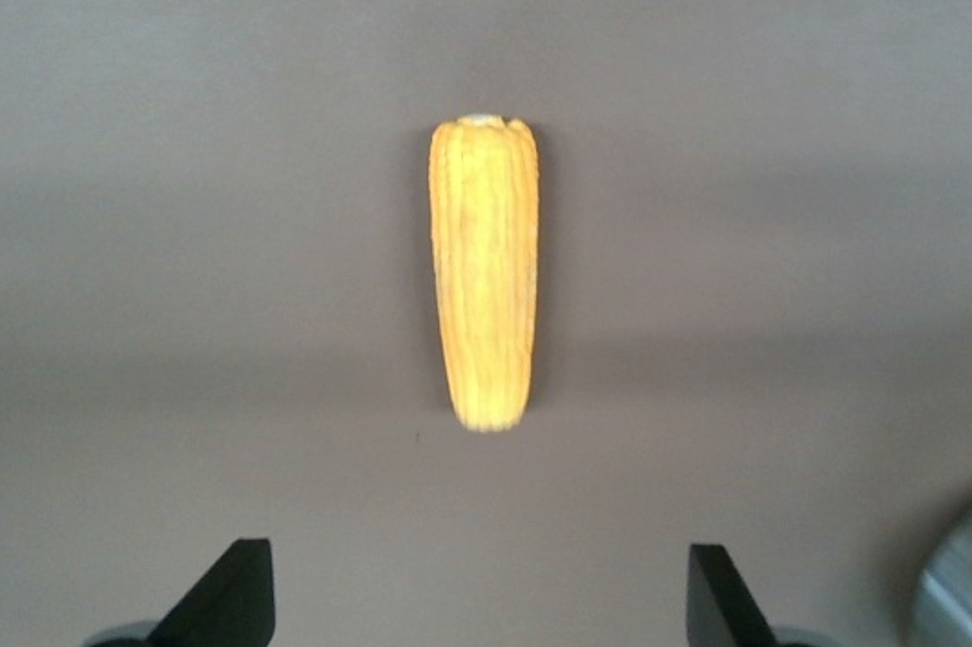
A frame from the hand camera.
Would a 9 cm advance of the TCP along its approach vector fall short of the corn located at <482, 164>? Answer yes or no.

Yes.

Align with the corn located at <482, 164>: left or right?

left

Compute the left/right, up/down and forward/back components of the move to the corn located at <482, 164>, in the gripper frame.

1.0 cm to the left, 10.3 cm up and 16.1 cm forward.

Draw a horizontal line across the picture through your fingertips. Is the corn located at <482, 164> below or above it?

Above.

